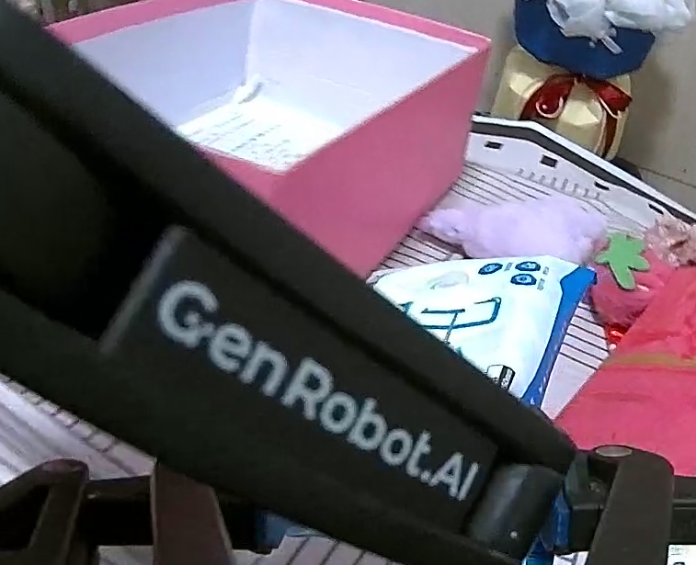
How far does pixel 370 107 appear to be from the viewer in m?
0.522

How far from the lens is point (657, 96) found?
1024mm

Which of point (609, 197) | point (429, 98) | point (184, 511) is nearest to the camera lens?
point (184, 511)

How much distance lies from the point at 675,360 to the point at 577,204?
0.555ft

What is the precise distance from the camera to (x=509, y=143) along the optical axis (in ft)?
2.030

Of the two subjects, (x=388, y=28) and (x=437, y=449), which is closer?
(x=437, y=449)

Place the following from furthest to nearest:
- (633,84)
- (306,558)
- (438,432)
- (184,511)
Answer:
(633,84) → (306,558) → (184,511) → (438,432)

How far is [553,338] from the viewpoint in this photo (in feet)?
0.607

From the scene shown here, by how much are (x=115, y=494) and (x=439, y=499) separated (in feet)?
0.163

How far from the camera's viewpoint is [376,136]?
1.039 ft

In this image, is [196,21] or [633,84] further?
[633,84]

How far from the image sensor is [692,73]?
0.981 m

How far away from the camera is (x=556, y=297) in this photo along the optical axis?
189mm

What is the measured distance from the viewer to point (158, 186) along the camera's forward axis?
4.4cm

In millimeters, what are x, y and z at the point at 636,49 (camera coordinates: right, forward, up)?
(377, 813, 310)

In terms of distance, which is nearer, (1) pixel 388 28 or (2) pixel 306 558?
(2) pixel 306 558

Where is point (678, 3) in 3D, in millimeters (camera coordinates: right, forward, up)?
(417, 755, 360)

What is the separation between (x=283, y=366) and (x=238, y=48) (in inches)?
20.84

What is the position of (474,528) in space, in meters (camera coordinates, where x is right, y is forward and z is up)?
(0.013, 0.066, -0.025)

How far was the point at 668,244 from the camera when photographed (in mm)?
422

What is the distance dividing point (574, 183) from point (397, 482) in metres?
0.557

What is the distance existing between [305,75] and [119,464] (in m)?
0.373

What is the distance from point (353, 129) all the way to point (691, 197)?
98.5cm
